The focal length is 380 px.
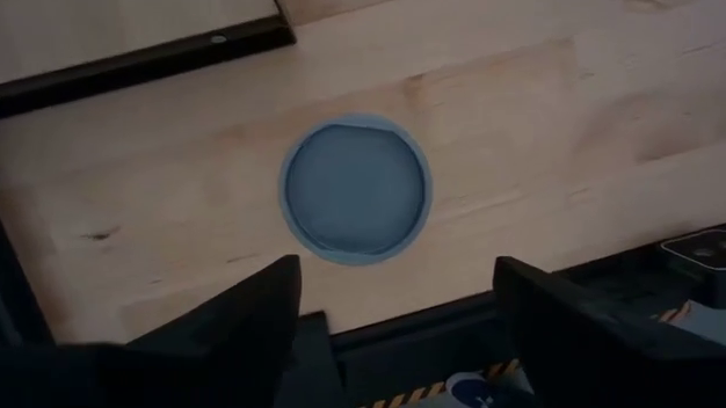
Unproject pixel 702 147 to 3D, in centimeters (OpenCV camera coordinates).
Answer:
(23.1, -3.8, 25.0)

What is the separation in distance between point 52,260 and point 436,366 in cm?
27.4

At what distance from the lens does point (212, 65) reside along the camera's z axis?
232mm

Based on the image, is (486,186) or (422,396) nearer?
(486,186)

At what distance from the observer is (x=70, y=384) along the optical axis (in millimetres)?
36

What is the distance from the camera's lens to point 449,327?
0.869 feet

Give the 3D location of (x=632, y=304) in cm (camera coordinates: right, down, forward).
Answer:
(17.0, 6.3, 23.1)

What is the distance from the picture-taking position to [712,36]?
238 mm

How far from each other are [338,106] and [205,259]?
0.135m

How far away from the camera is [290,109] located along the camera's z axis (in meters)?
0.238

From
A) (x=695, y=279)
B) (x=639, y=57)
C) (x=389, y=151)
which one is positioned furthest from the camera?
(x=639, y=57)

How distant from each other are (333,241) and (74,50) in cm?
15.9

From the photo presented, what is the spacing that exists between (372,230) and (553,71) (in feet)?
0.551

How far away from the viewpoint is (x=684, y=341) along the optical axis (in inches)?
2.34

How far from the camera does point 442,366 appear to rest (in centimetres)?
27.1

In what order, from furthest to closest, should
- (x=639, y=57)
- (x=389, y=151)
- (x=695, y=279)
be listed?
(x=639, y=57) > (x=695, y=279) > (x=389, y=151)

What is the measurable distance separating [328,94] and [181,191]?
0.114 m

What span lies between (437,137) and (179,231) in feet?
0.594

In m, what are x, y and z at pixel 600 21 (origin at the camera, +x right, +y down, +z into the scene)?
(0.150, -0.116, 0.235)

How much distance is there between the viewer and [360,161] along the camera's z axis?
164mm

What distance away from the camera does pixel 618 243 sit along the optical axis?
0.260m

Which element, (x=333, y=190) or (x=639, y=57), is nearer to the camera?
(x=333, y=190)
